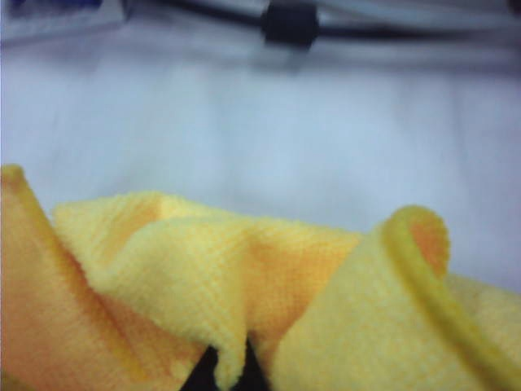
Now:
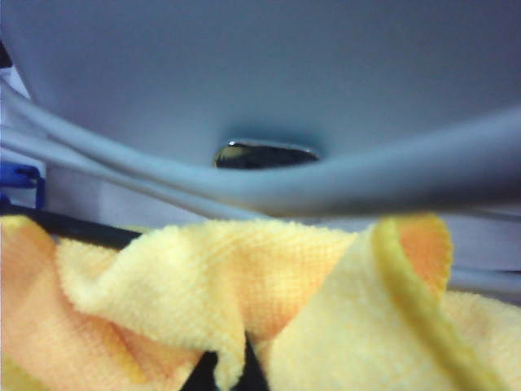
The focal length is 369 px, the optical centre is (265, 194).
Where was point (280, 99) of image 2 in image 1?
out of view
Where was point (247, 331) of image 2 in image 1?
moved
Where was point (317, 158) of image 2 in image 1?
out of view
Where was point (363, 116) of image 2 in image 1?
out of view
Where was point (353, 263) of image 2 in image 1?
moved
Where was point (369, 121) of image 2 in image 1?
out of view
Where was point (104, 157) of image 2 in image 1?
out of view
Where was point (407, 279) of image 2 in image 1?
moved
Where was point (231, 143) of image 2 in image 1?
out of view
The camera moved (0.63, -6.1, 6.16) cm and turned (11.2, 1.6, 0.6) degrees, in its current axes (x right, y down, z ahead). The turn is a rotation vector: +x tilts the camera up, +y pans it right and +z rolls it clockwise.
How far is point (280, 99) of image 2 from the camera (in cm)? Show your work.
Match in image 1: out of view, so can't triangulate
Depth by eye ≈ 13.3 cm
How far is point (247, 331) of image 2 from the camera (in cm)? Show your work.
Match in image 1: it moved, so can't triangulate
Depth by eye ≈ 9.5 cm
